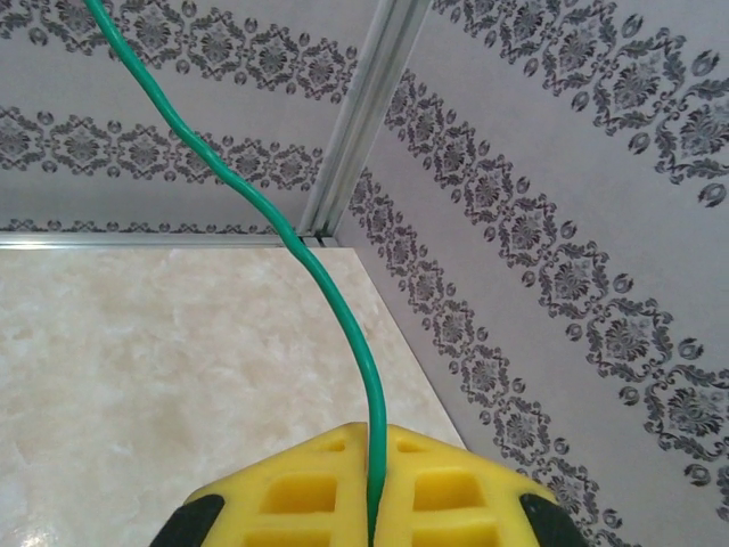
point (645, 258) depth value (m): 0.310
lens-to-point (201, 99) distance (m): 0.486
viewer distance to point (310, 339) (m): 0.485
